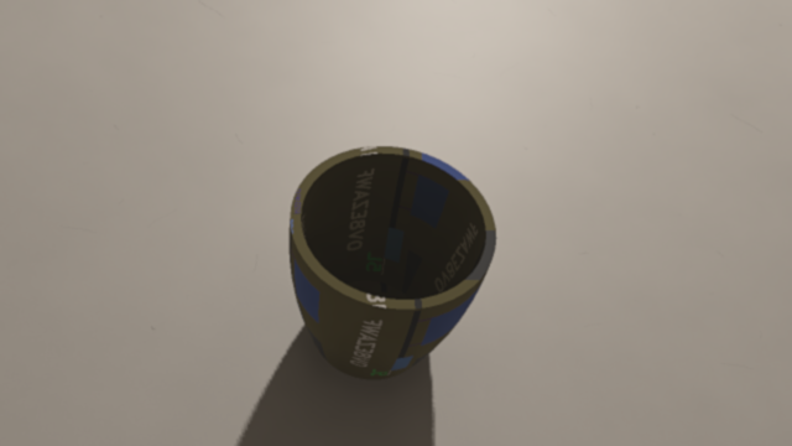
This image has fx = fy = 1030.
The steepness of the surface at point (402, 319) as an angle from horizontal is 88°.
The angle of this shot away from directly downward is 40°.
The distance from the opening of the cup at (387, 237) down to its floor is 2.4 inches.
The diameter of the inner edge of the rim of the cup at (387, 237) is 2.5 inches.
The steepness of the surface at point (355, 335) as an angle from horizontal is 83°.
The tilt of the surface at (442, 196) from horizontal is 86°.
